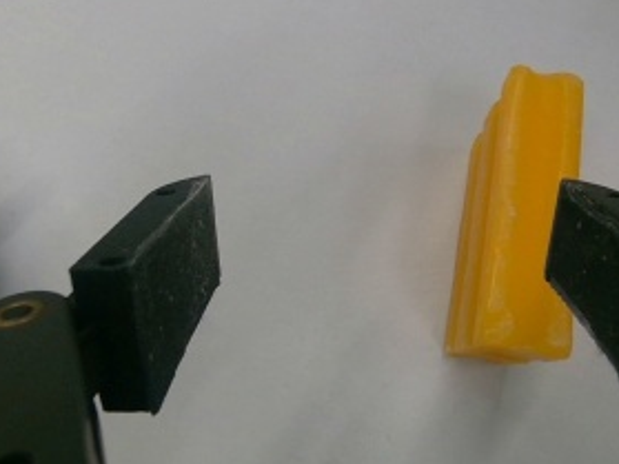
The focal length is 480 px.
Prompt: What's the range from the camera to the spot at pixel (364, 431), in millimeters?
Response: 207 mm

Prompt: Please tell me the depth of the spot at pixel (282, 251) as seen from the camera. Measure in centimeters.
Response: 23.5 cm

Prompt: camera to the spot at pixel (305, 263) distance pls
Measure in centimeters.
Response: 23.2 cm

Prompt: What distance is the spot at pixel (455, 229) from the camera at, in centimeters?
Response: 23.0 cm

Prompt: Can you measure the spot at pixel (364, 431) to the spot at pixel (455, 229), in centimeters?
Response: 10.2 cm

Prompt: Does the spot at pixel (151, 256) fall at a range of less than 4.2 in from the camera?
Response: Yes

